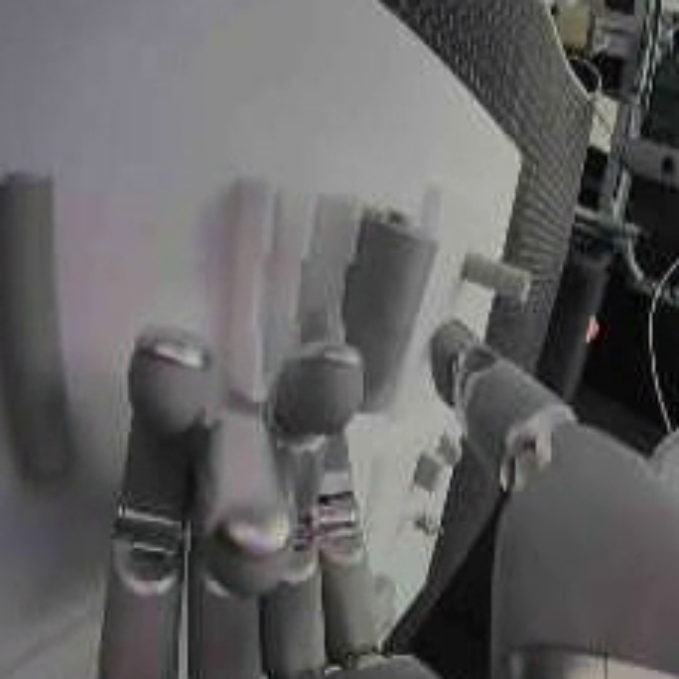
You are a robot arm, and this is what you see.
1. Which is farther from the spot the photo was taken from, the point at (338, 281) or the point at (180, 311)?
the point at (338, 281)
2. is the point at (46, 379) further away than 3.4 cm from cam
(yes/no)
yes
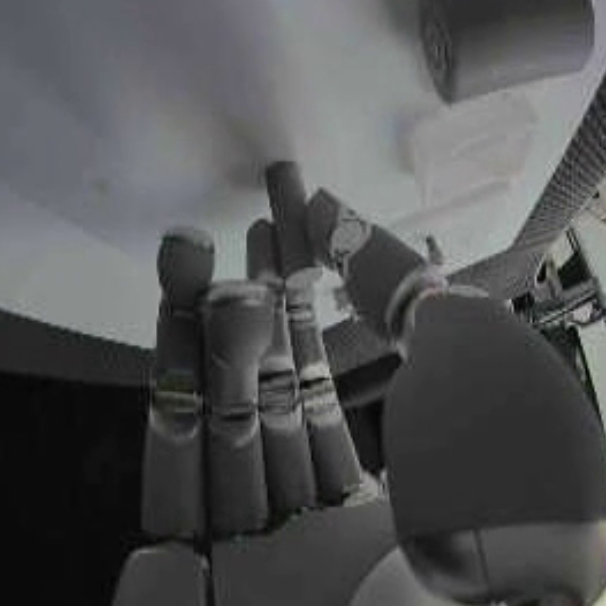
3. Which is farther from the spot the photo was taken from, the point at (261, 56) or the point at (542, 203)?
the point at (542, 203)
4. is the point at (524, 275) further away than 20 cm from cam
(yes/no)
yes
